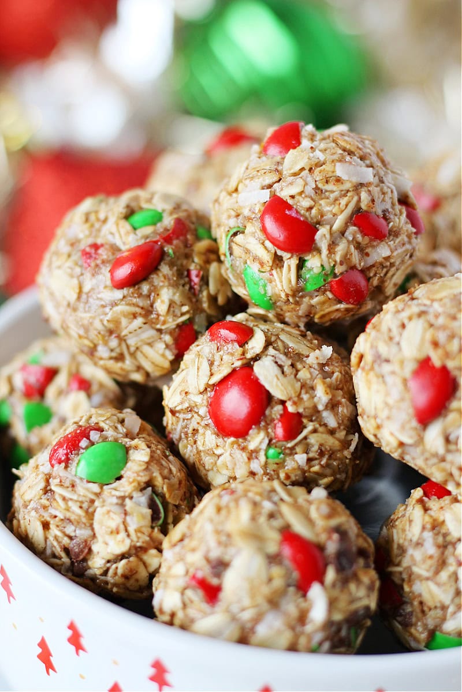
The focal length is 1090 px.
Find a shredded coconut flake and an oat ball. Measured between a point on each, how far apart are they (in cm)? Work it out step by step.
Shredded coconut flake: pixel (318, 602), depth ≈ 16.6 cm
Oat ball: pixel (270, 570), depth ≈ 16.7 cm
Difference in the image plane ≈ 0.9 cm
Depth difference = 16.7 - 16.6 = 0.1 cm
Total distance = sqrt(difference in the image plane^2 + depth difference^2) = sqrt(0.9^2 + 0.1^2) = 0.9 cm
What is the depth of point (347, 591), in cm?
16.9
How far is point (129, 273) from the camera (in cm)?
20.1
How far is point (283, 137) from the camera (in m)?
0.200
